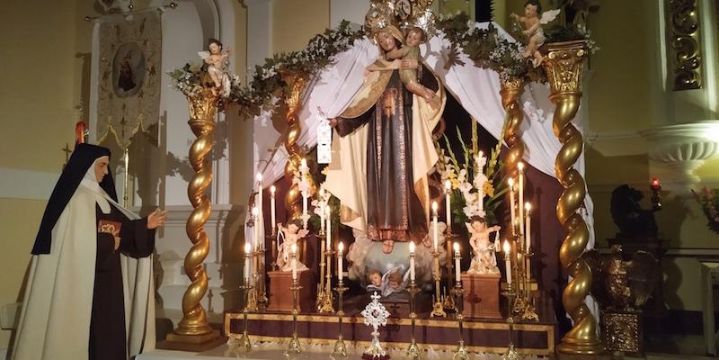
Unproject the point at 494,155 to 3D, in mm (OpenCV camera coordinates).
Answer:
(960, -175, 4023)

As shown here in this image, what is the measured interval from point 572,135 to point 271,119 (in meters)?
2.42

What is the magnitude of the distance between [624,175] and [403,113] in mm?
3261

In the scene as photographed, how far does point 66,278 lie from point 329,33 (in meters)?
2.55

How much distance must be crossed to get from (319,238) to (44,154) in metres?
2.93

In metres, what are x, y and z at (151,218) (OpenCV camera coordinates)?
(-1.47, 0.27, 4.00)

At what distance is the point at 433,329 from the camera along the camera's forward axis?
3.63m

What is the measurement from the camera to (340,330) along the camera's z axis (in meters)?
3.66

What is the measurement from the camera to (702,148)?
5684 mm

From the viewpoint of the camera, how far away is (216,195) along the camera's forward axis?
16.1 ft

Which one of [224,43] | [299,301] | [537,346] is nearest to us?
[537,346]

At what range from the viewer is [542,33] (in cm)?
354

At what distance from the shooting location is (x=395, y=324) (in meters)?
3.68

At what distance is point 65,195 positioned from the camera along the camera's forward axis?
3766mm

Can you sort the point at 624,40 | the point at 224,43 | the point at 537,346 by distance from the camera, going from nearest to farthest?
the point at 537,346 → the point at 224,43 → the point at 624,40

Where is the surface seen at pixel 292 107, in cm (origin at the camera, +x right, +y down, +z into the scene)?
(-53, -58, 453)

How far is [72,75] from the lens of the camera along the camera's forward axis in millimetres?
5891

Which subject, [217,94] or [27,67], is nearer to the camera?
[217,94]

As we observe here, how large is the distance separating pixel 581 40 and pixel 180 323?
10.8ft

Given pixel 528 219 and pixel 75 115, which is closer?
pixel 528 219

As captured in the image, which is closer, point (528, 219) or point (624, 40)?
point (528, 219)

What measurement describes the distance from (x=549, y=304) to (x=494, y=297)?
624 mm

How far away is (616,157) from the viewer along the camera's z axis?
6250 mm
